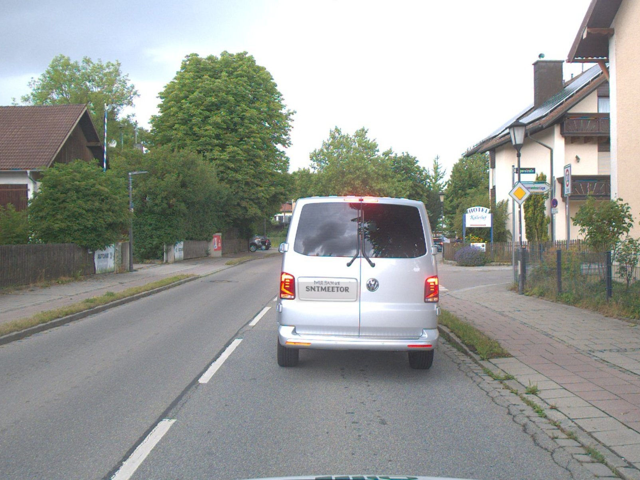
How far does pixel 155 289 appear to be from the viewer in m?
17.6

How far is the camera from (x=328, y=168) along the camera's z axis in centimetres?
7982

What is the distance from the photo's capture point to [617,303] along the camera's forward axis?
1136 centimetres

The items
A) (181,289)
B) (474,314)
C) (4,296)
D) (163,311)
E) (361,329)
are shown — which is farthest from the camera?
(181,289)

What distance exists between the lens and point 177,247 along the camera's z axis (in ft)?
112

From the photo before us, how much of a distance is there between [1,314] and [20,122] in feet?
99.7

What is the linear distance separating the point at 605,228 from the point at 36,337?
1070 centimetres

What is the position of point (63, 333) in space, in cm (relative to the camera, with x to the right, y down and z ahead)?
(-399, 138, 1015)

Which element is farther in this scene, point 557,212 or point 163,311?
point 557,212

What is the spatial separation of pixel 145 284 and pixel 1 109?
26.6 meters

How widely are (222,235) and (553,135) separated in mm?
22934

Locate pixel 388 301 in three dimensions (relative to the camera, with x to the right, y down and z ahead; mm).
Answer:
(741, 626, 6967)

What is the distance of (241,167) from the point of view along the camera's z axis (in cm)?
4530

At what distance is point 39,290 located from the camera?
16.6 m

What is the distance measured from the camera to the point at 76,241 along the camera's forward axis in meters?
20.4

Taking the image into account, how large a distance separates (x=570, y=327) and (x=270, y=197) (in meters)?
37.9

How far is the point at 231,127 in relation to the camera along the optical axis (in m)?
46.0

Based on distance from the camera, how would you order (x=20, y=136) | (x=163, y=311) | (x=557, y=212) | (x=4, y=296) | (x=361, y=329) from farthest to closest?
(x=20, y=136)
(x=557, y=212)
(x=4, y=296)
(x=163, y=311)
(x=361, y=329)

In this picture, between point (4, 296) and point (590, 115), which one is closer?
point (4, 296)

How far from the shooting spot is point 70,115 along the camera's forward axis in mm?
39131

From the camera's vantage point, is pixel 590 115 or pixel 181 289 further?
pixel 590 115

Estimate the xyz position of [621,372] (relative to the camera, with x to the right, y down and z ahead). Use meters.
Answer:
(3.35, 1.40, 7.11)

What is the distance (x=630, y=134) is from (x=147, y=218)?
918 inches
